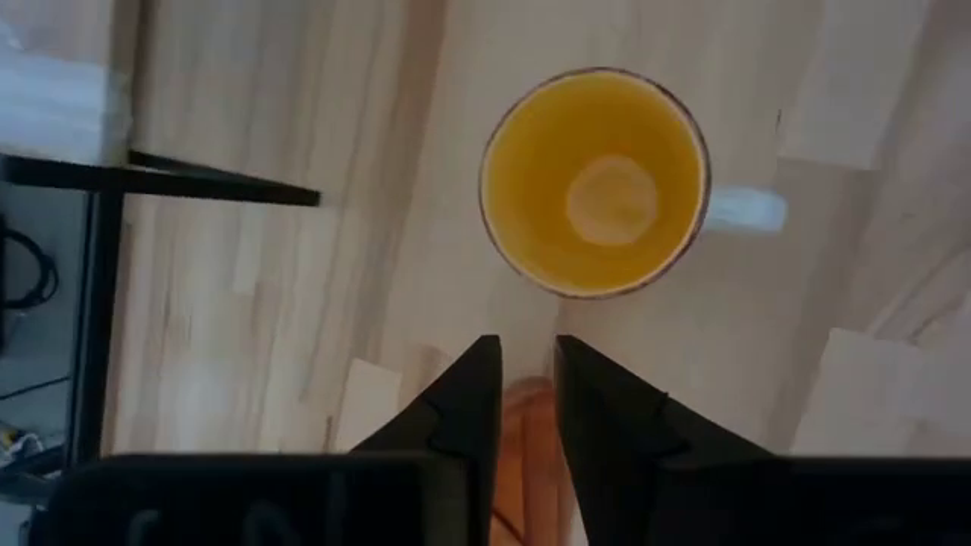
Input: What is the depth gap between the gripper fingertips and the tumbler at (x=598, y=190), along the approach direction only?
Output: 13 centimetres
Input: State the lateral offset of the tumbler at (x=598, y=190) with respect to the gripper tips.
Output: 4 centimetres right
